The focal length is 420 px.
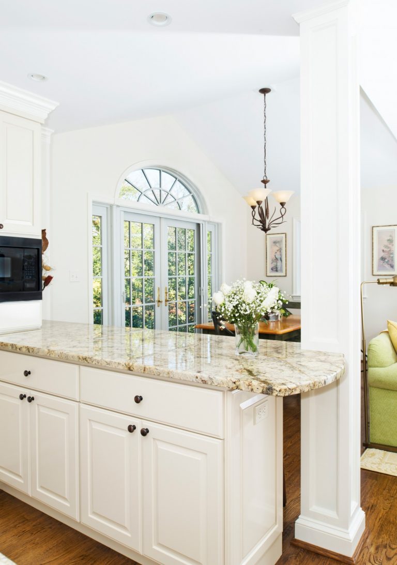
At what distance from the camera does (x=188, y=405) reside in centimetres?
160

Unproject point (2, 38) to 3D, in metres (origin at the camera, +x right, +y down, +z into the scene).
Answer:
(-0.97, -1.21, 2.07)

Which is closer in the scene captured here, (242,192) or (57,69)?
(57,69)

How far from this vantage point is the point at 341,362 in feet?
5.81

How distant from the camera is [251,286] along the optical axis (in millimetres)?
1837

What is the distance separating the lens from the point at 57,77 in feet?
8.05

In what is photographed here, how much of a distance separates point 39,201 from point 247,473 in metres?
2.10

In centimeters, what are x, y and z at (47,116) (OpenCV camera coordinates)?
(-109, -120, 303)

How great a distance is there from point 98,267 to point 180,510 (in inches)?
123

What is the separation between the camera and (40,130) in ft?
9.11

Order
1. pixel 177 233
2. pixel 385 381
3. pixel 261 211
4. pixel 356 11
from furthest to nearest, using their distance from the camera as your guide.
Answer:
pixel 177 233 → pixel 261 211 → pixel 385 381 → pixel 356 11

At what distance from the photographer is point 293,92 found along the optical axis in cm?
436

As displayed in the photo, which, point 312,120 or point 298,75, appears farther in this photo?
point 298,75

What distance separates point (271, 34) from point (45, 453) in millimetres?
2428

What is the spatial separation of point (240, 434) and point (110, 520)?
0.78 meters

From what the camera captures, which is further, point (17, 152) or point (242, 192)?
point (242, 192)

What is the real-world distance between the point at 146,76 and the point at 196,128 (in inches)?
113

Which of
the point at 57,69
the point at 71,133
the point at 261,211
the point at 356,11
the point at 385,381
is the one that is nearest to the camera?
the point at 356,11

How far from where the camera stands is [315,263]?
1959 millimetres

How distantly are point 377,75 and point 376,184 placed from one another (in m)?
3.29

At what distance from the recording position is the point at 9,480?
232 cm

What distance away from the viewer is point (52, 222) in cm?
379

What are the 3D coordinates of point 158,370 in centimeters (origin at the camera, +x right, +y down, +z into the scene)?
(-15, 34, 164)
